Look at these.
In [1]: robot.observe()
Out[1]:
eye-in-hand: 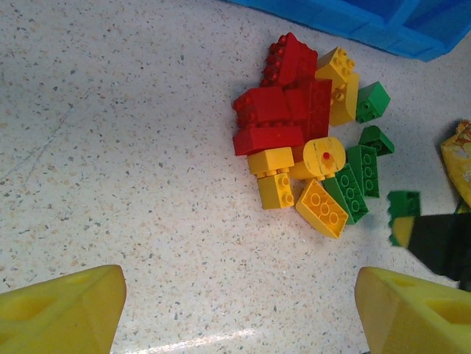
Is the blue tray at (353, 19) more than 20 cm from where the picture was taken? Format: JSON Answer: {"answer": true}
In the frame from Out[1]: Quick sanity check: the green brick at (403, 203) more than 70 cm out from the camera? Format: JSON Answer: {"answer": false}
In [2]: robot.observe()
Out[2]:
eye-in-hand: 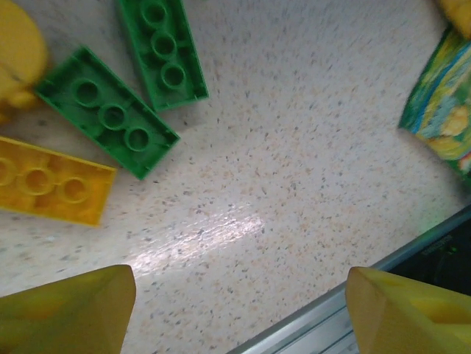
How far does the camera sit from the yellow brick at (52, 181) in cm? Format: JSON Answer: {"answer_cm": 13.4}
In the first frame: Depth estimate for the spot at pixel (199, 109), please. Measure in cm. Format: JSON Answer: {"answer_cm": 26.9}
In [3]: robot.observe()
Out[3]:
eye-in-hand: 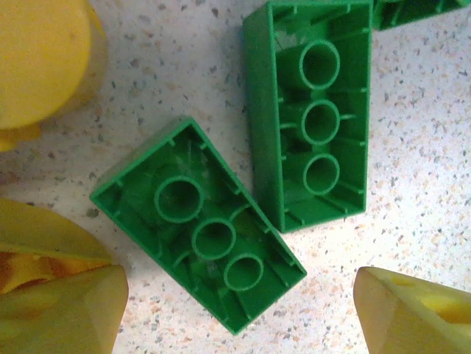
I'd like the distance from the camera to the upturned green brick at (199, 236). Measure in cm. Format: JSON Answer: {"answer_cm": 8.7}
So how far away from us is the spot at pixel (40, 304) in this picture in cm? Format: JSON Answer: {"answer_cm": 7.1}
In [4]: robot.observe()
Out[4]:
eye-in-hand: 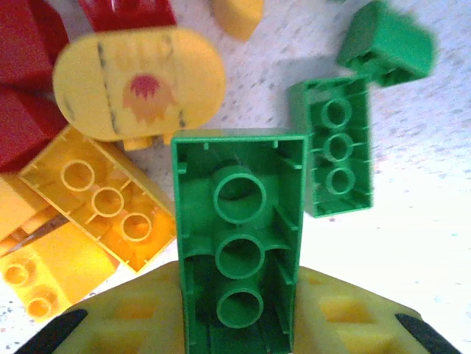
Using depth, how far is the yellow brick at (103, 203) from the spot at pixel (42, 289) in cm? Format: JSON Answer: {"answer_cm": 4.2}
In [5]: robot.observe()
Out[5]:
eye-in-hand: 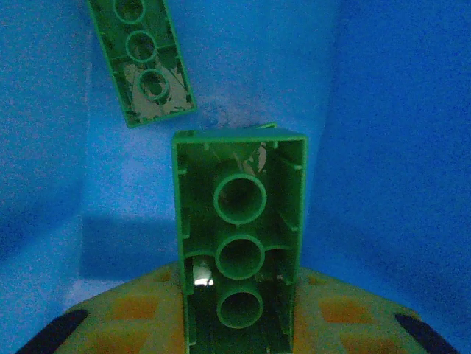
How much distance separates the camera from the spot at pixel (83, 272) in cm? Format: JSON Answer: {"answer_cm": 15.4}
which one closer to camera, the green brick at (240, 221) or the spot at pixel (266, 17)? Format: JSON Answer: {"answer": "green brick at (240, 221)"}
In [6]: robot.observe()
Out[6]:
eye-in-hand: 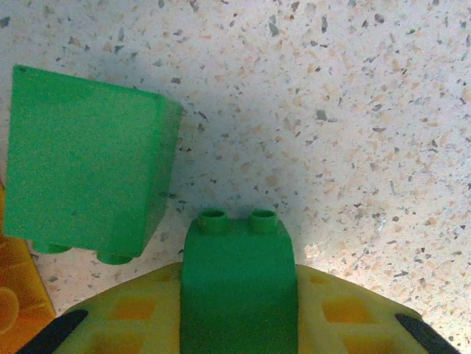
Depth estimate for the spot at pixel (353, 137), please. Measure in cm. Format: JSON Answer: {"answer_cm": 9.7}
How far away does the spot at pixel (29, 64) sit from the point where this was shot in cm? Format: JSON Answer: {"answer_cm": 8.7}
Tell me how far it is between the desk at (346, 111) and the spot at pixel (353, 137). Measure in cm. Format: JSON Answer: {"answer_cm": 0.9}
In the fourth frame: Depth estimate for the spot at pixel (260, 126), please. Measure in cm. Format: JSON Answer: {"answer_cm": 14.9}
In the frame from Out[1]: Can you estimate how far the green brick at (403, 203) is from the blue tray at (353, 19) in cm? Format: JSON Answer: {"answer_cm": 21.2}
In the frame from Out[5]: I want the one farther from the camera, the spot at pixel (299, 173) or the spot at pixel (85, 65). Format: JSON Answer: {"answer": "spot at pixel (85, 65)"}
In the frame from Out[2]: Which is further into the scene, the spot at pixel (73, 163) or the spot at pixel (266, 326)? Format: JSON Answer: {"answer": "spot at pixel (266, 326)"}
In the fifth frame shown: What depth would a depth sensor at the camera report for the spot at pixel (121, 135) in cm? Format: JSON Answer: {"answer_cm": 14.5}
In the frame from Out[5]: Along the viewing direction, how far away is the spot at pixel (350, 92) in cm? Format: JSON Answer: {"answer_cm": 14.0}
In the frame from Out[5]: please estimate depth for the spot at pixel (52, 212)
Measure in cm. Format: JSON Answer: {"answer_cm": 11.8}
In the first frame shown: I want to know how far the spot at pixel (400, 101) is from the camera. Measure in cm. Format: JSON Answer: {"answer_cm": 44.8}
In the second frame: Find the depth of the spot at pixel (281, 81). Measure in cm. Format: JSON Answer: {"answer_cm": 20.5}
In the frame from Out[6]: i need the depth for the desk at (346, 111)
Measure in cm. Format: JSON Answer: {"answer_cm": 9.5}
